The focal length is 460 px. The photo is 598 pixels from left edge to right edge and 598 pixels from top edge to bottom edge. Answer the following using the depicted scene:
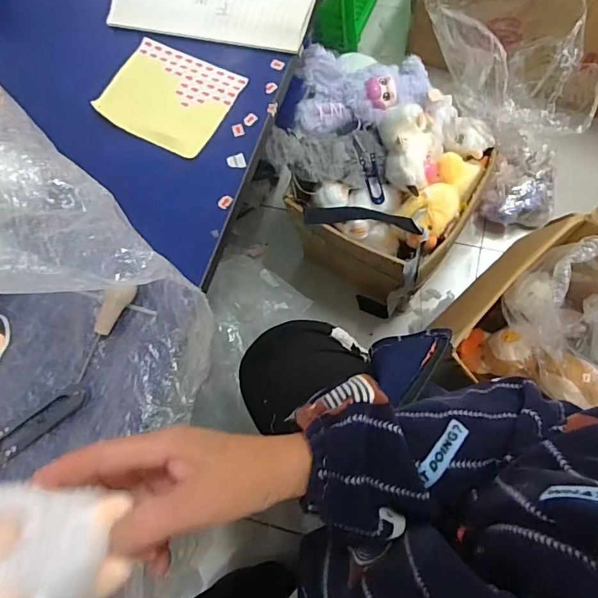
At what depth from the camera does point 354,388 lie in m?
0.304

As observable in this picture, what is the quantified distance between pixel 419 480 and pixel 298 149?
0.528 metres

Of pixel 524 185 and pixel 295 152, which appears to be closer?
pixel 295 152

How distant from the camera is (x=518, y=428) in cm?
28.8

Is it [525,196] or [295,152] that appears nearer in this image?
[295,152]

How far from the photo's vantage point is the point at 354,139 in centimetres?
69.8

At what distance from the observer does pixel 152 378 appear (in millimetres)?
365

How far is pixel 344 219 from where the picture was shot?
691 mm

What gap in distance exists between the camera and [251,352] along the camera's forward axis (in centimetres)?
51.7

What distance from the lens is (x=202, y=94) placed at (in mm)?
437

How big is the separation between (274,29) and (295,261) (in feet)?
1.826

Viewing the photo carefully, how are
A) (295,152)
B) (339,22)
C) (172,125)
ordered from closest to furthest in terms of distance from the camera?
(172,125) → (295,152) → (339,22)

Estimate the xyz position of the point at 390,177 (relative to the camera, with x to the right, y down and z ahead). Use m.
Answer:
(0.147, -0.193, 0.695)

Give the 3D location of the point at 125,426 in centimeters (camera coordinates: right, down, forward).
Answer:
(-12.4, 9.1, 35.3)

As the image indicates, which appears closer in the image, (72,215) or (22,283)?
(22,283)

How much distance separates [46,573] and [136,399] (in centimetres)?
14.9

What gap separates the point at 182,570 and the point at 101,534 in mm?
579

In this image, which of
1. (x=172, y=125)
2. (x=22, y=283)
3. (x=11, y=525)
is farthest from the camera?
(x=172, y=125)

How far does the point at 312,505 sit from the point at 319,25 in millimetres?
1058

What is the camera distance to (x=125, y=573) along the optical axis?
9.55 inches

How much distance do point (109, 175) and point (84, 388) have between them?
0.171 meters

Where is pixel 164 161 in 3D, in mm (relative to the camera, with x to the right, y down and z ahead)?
(-115, -123, 411)

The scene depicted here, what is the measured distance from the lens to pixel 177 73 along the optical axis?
1.462 feet
